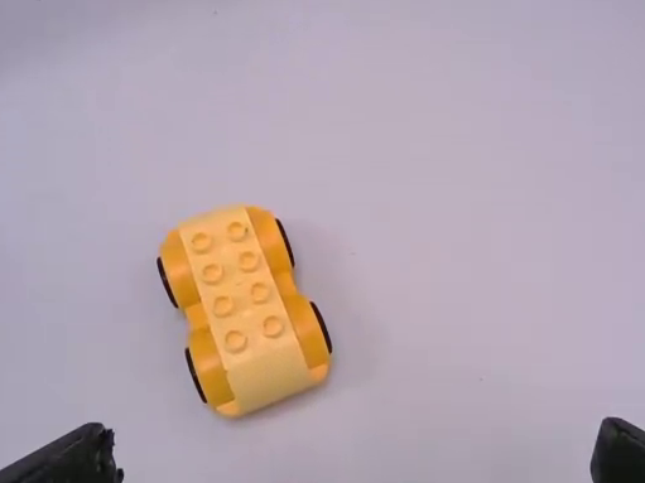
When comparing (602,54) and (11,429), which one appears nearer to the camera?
(11,429)

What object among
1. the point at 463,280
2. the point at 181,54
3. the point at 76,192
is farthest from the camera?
the point at 181,54

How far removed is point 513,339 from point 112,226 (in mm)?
216

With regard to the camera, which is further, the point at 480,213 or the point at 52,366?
the point at 480,213

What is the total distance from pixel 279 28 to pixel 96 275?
200 mm

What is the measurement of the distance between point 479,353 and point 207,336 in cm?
13.0

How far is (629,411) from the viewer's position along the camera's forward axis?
0.23 meters

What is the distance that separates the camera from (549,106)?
31.6 cm

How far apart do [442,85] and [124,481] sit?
0.929ft

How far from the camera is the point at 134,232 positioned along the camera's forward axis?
267 mm

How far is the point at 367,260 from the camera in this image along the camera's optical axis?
10.29 inches

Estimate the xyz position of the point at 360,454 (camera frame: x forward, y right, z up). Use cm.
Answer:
(21.6, 1.7, -9.6)

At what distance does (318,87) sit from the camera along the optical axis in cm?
31.6

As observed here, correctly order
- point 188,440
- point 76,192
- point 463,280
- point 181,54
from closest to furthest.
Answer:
point 188,440 < point 463,280 < point 76,192 < point 181,54

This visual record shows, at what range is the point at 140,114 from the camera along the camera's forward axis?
304mm

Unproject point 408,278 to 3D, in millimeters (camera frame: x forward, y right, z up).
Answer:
(257, 45, -19)

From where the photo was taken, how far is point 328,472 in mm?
213

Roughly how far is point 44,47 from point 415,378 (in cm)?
30.3

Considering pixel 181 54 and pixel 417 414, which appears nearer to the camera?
pixel 417 414

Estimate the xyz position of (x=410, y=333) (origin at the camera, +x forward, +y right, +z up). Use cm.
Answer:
(24.3, 4.4, -4.6)

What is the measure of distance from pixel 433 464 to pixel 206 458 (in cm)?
10.1

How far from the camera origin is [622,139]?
0.30 meters

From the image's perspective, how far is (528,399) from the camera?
0.23m
